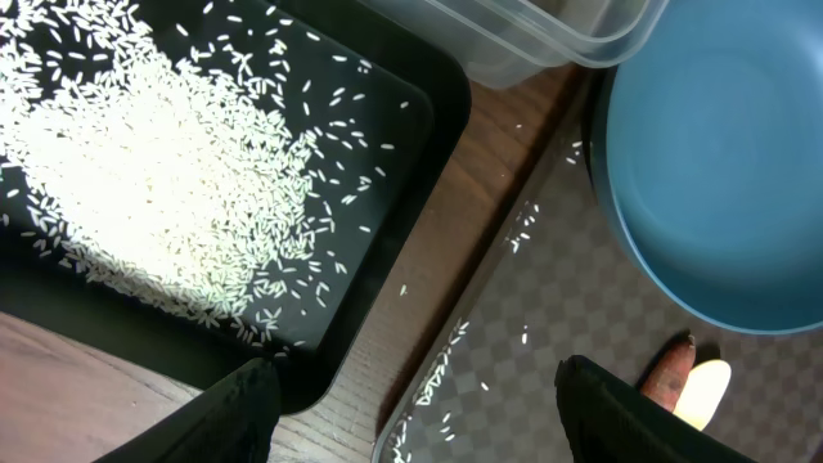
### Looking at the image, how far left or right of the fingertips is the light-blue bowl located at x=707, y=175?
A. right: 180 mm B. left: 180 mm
A

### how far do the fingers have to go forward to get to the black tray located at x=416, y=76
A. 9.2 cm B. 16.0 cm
B

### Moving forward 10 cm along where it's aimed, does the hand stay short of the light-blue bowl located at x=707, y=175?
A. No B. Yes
B

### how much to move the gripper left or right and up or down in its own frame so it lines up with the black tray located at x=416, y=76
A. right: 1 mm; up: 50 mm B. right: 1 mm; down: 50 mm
A

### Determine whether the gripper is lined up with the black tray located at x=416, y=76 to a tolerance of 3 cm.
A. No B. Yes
A

